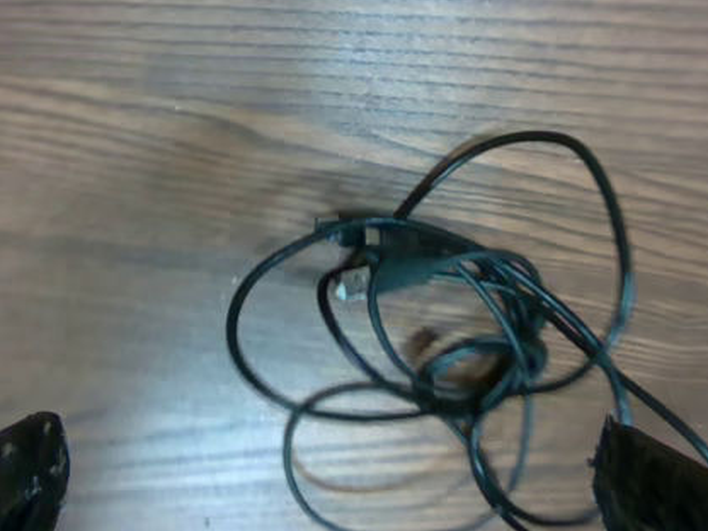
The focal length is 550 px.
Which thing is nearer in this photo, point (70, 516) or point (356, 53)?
point (356, 53)

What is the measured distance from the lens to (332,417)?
309mm

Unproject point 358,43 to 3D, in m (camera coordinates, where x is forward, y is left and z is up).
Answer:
(0.252, -0.002, 0.102)

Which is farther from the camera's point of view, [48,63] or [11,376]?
[11,376]

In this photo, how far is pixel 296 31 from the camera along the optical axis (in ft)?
0.814

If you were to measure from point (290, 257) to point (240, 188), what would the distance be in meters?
0.042

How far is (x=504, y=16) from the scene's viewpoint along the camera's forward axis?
0.256 meters

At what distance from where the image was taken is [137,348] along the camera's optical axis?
11.23 inches

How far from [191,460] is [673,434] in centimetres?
28.4

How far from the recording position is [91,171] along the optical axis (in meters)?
0.257

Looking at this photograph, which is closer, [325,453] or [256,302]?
[256,302]

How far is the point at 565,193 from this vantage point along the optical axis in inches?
11.20

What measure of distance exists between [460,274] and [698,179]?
134 millimetres

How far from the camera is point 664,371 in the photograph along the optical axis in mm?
323

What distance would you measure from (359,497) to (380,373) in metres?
0.081

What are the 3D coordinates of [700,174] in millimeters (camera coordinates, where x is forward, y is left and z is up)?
(289, -180, 48)

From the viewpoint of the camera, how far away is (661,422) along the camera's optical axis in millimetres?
333

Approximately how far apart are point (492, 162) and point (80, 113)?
0.647 feet

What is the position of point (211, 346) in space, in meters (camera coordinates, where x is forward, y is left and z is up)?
(0.289, 0.075, -0.042)

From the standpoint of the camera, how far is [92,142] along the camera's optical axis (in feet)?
0.830

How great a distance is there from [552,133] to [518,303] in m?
0.089

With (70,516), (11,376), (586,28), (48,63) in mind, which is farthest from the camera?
(70,516)

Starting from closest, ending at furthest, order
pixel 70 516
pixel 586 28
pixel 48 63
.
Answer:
pixel 48 63 → pixel 586 28 → pixel 70 516
